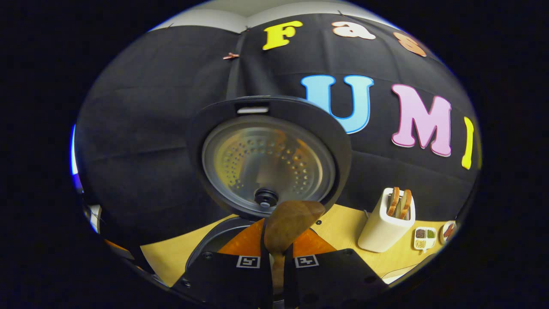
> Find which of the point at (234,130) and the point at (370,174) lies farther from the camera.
the point at (370,174)
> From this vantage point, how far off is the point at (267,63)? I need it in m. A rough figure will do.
0.60 m
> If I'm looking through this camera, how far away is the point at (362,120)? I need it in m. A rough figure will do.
0.47 m
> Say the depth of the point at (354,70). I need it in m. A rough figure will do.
0.41 m
